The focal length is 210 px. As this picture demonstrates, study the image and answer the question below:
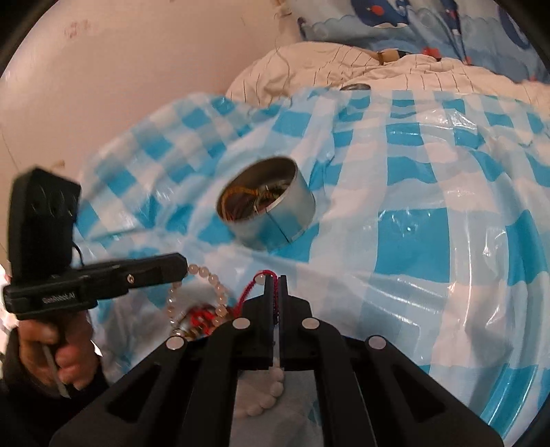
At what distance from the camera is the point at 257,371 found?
117mm

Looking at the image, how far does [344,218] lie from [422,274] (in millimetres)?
84

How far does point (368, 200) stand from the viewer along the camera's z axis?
0.594ft

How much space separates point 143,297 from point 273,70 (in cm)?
82.3

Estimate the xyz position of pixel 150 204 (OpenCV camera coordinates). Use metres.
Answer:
(-0.234, -0.050, 0.345)

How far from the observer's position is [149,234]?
315 mm

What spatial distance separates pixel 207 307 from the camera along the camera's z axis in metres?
0.162

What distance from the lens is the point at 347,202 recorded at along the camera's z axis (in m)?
0.192

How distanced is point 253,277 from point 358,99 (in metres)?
0.482

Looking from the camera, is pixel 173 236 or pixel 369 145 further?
pixel 173 236

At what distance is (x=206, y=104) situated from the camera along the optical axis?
1.424 ft

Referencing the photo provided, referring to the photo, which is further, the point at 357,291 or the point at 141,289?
the point at 141,289

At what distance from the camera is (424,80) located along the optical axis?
38.5cm

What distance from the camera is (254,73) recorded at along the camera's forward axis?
634 millimetres

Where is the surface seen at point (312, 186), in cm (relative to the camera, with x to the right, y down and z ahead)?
(4.2, -5.1, 23.7)

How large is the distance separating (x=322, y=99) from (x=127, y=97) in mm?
717

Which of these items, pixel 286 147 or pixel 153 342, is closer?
pixel 153 342

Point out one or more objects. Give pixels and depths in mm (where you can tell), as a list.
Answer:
- bead bracelet (212, 280)
- cream pillow (309, 65): 670 mm
- red cord bracelet (256, 279)
- white bead string (270, 398)
